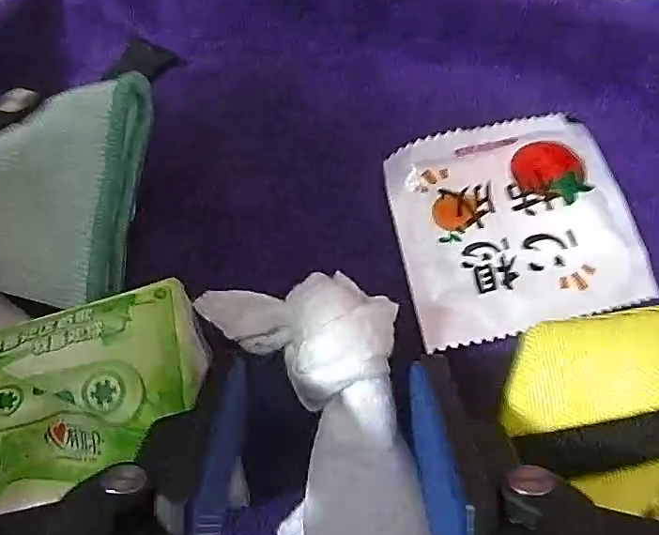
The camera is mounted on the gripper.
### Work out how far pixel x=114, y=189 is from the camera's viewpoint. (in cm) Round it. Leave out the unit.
16

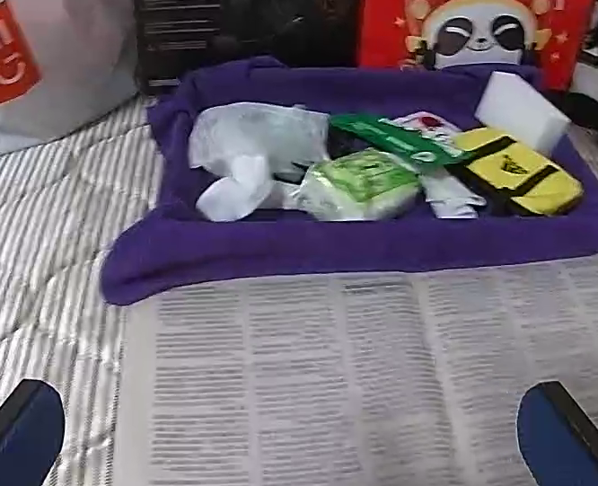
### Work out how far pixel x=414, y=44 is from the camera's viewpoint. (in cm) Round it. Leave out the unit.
49

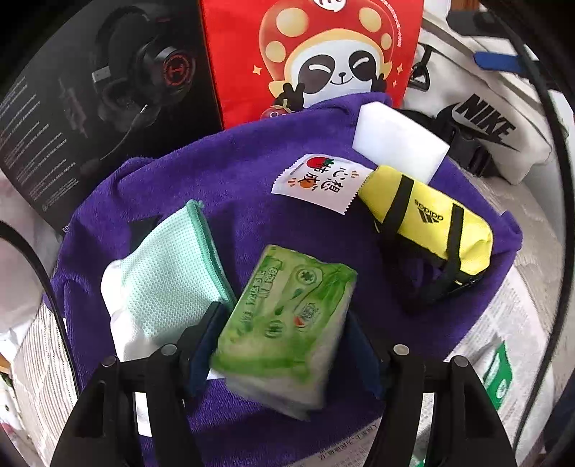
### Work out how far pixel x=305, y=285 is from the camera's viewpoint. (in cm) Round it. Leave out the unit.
11

